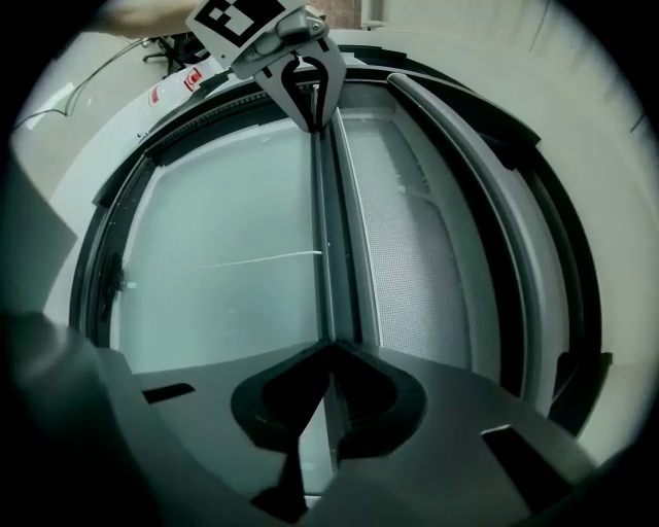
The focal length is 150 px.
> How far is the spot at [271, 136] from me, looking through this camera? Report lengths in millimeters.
296 mm.
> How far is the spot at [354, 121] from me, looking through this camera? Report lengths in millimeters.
296 mm.
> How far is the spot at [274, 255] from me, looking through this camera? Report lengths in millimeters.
200 mm.
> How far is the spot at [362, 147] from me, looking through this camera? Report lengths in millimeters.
265 mm.
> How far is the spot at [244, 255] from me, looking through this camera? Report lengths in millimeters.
202 mm.
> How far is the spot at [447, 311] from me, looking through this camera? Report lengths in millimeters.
171 mm.
